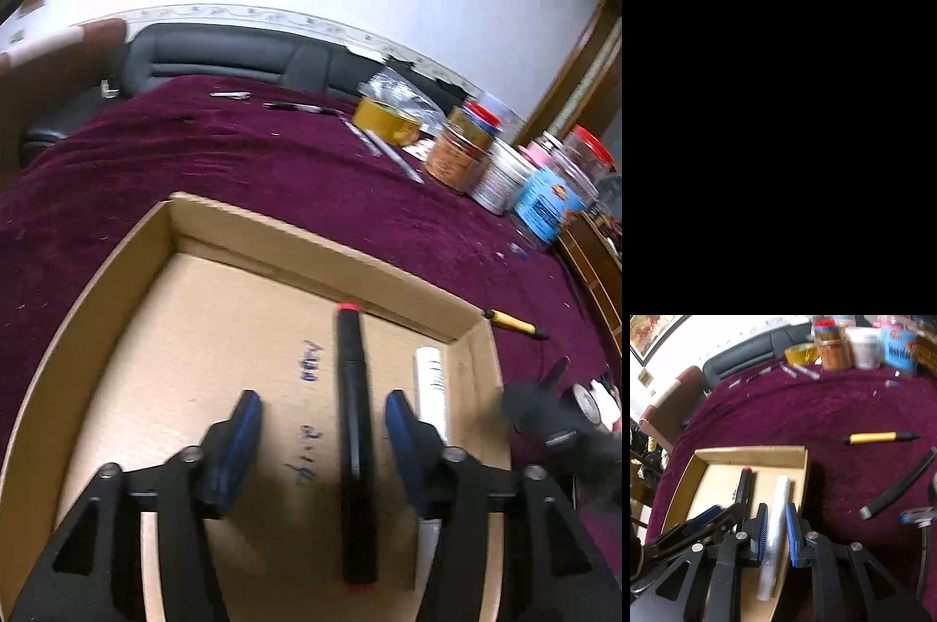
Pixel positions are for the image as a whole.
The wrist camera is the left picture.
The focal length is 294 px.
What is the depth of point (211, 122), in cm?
25.5
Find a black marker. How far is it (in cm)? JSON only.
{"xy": [353, 431], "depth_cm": 11.9}
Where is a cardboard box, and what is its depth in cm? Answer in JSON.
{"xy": [79, 335], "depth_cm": 9.1}
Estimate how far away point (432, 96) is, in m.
1.018
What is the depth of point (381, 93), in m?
0.934
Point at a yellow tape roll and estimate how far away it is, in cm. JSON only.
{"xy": [390, 120], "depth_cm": 35.8}
